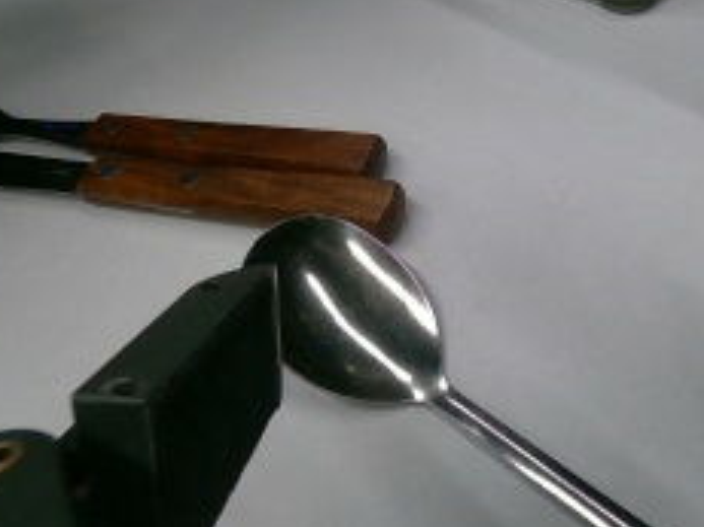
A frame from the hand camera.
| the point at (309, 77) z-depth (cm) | 22.2 |
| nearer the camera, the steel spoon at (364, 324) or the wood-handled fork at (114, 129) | steel spoon |
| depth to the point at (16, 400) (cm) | 17.1 |
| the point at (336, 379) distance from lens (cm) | 14.4 |
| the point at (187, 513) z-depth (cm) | 7.0 |
